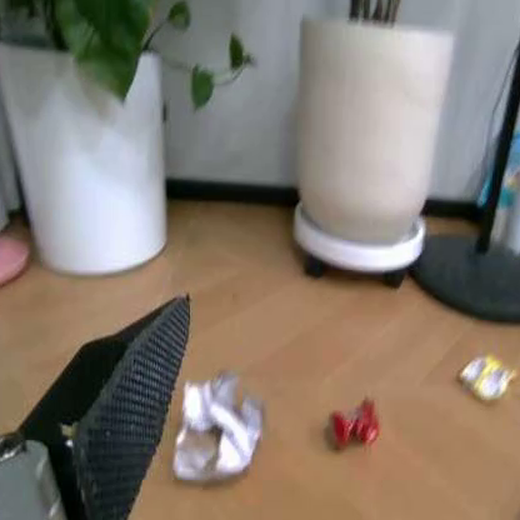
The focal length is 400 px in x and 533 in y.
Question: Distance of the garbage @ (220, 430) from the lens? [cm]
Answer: 66.1 cm

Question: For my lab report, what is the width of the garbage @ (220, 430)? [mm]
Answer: 128 mm

